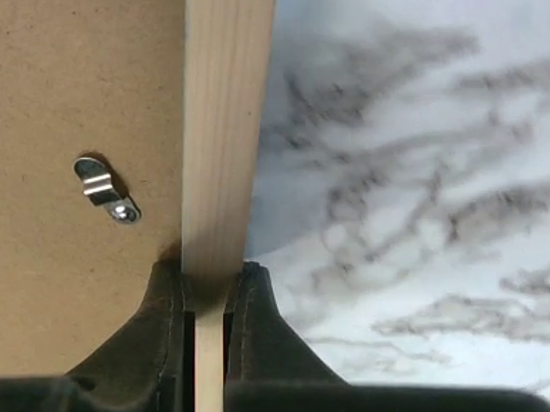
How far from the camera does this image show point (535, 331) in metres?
0.183

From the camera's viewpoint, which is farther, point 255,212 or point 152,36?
point 255,212

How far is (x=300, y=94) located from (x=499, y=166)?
5.2cm

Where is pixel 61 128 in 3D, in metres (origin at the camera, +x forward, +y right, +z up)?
(0.123, -0.048, 0.017)

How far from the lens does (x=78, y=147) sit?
0.414 feet

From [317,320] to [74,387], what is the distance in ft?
0.481

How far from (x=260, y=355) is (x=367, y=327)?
4.06 inches

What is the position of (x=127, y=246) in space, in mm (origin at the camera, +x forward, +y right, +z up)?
(147, -39, -11)

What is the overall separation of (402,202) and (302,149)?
31mm

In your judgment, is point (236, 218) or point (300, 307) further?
point (300, 307)

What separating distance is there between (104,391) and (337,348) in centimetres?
12.9

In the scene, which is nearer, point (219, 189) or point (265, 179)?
point (219, 189)

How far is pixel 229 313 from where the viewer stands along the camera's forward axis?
105 mm

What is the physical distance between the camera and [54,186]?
133 mm

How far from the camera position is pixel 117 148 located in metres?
0.126

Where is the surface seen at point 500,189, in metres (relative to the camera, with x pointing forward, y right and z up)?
(0.142, 0.056, 0.004)

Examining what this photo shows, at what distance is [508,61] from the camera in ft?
0.388

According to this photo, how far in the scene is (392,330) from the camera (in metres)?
0.182

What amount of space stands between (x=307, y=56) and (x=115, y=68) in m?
0.040

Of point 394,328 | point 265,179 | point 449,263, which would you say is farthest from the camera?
point 394,328

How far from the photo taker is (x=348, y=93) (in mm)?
123

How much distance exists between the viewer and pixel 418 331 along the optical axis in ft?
0.600

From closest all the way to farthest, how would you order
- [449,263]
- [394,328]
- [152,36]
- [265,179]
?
1. [152,36]
2. [265,179]
3. [449,263]
4. [394,328]
